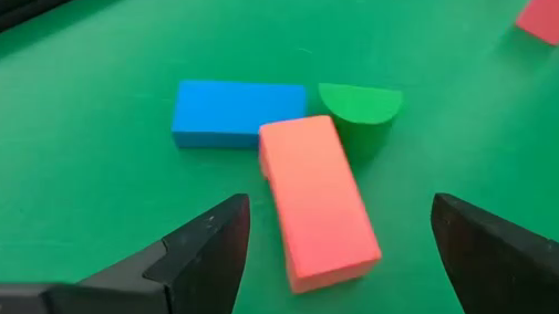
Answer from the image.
Query: Locate the pink bar with one point.
Result: [317, 199]
Query: Please tell me whether the blue bar or pixel [20, 23] is farther from the camera.
Result: pixel [20, 23]
Query: The green half-round is less than 4 inches from camera, true? (yes/no)
Result: no
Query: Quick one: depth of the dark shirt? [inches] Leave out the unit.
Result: not in this picture
Query: how far is pixel [297, 170] from pixel [146, 124] in real life
[inches] Leave out the unit.
Result: 3.4
